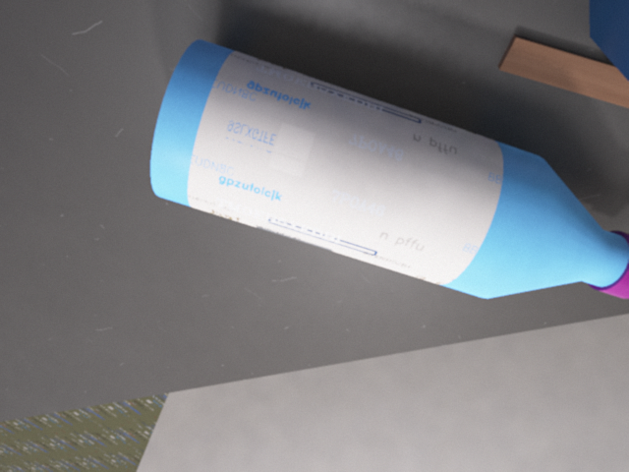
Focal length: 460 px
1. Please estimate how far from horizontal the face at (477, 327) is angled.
0 deg
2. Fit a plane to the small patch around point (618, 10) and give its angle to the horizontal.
90 deg
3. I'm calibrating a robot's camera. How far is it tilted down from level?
47 deg
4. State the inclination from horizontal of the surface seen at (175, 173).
2 deg
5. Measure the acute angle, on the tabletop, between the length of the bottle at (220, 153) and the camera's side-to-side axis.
16 deg
